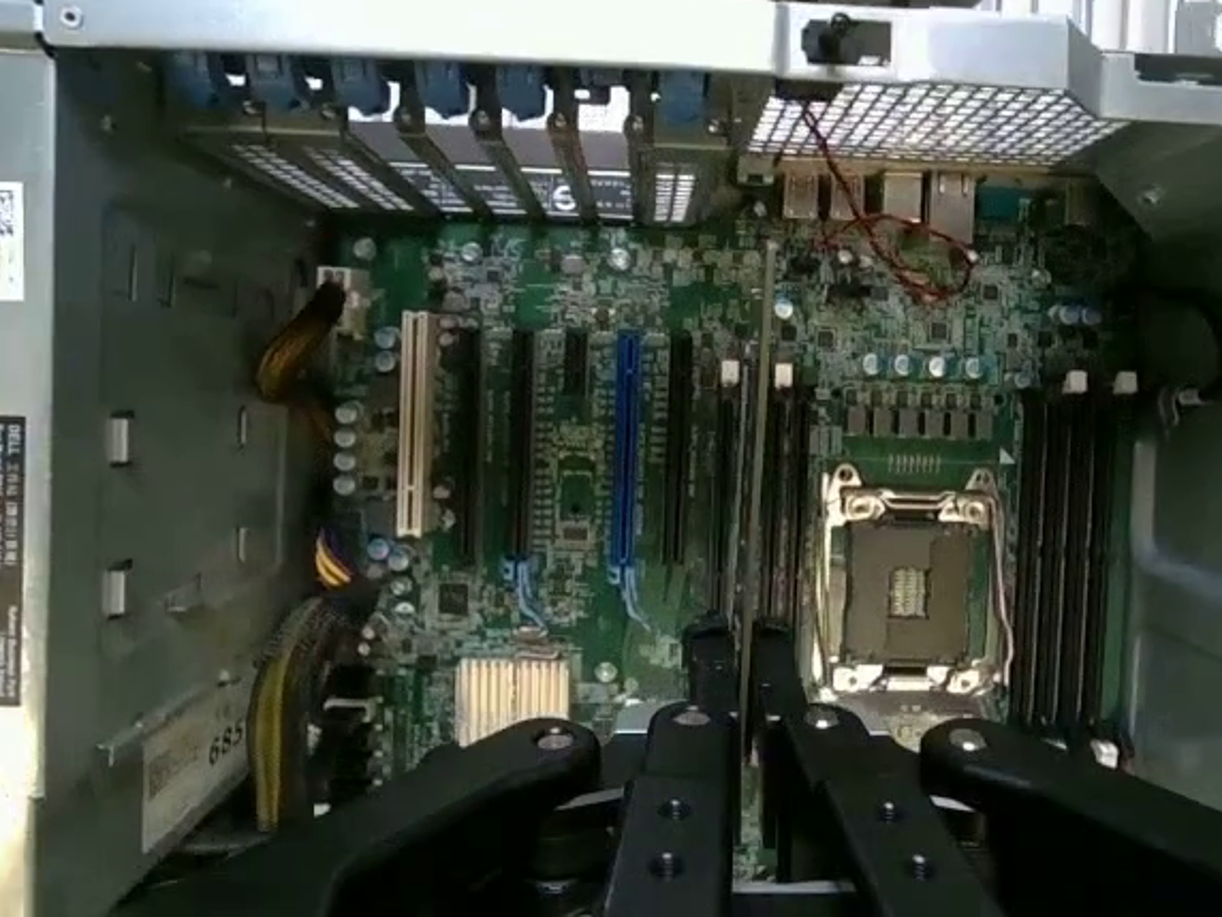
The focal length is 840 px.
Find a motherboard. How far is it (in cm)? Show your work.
Pixel: (609, 437)
Endpoints: (331, 503), (1077, 451)
Apparent span = sqrt((1077 - 331)^2 + (503 - 451)^2) = 748 px
Real span ≈ 29.9 cm
Depth = focal length * real span / apparent span = 840 * 29.9 / 748 = 33.6 cm
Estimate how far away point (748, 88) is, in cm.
21.2
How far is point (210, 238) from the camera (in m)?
0.249
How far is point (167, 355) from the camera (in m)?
0.228
